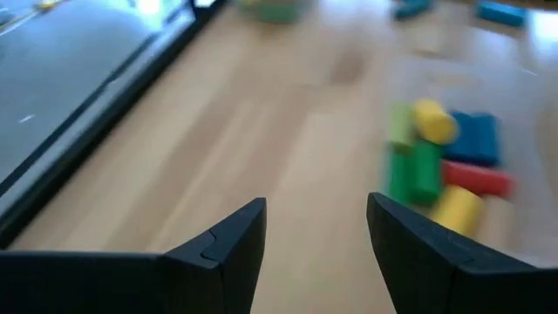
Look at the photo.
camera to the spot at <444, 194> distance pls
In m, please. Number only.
0.272
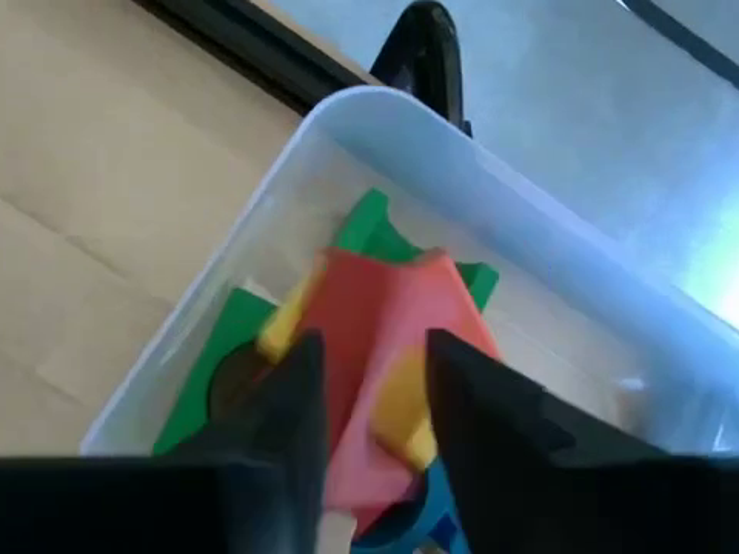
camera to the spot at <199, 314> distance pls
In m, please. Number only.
0.187
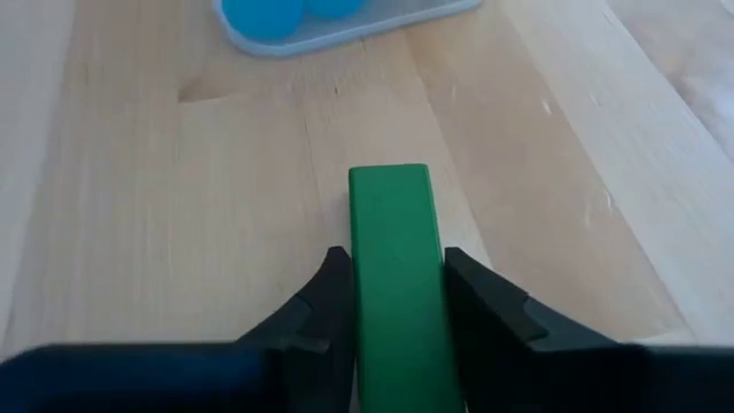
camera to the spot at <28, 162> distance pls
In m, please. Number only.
0.117
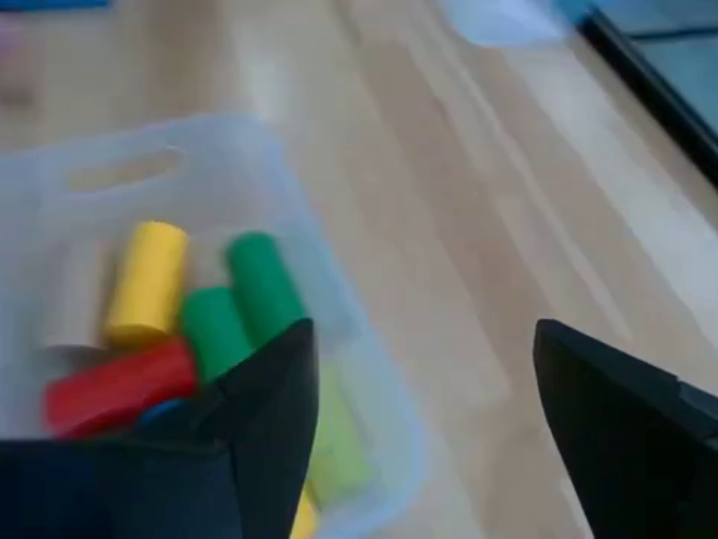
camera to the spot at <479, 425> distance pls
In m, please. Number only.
0.254
